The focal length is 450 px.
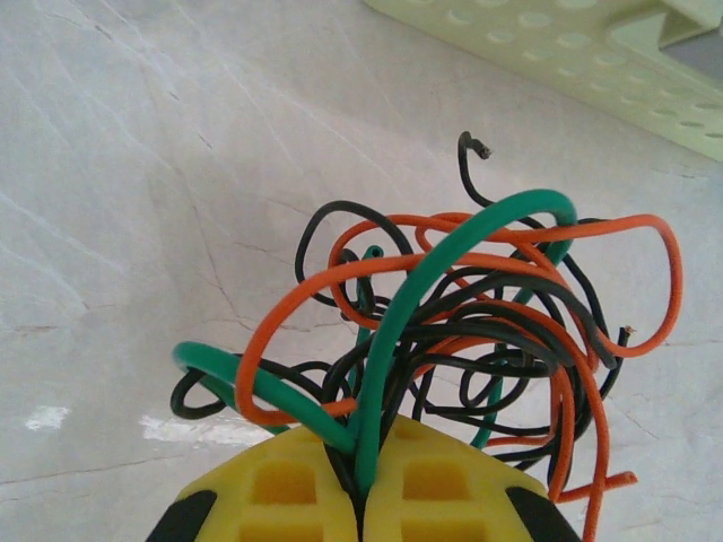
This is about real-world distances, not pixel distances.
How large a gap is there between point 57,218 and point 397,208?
0.107 metres

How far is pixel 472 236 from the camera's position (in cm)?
5.8

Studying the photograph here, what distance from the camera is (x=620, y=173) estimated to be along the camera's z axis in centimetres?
18.8

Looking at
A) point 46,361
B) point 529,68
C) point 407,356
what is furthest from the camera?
point 529,68

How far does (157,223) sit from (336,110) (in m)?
0.068

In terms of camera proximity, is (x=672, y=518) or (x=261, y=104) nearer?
(x=261, y=104)

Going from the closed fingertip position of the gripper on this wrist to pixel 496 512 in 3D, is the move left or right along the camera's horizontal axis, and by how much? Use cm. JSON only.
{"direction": "right", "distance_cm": 1.7}

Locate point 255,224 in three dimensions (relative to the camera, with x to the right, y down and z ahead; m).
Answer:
(-0.033, -0.016, 0.146)

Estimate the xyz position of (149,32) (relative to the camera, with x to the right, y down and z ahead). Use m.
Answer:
(-0.060, -0.070, 0.127)

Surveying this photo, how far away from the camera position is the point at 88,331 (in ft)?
0.445

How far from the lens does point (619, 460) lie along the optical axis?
21.7 centimetres

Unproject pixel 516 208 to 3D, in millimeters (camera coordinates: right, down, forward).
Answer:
(22, -9, 60)

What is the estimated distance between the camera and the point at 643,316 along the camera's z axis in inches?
8.12

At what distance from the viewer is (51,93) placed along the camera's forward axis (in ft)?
0.403

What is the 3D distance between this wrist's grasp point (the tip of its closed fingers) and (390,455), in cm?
2.2

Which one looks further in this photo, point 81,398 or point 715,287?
point 715,287

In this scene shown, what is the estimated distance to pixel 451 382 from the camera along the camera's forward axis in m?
0.179

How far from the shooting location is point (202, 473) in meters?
0.154

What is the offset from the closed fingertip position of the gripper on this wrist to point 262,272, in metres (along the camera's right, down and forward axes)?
(-0.032, -0.035, 0.056)

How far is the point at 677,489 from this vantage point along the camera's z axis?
0.769 feet

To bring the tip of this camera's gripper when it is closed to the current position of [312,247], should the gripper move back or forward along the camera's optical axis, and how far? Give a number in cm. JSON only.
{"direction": "forward", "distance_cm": 6.0}

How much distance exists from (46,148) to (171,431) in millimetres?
95

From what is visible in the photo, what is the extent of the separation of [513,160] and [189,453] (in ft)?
0.524

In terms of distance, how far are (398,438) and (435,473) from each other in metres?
0.010

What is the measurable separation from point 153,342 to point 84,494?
55 mm

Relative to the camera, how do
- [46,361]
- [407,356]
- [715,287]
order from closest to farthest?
[407,356]
[46,361]
[715,287]
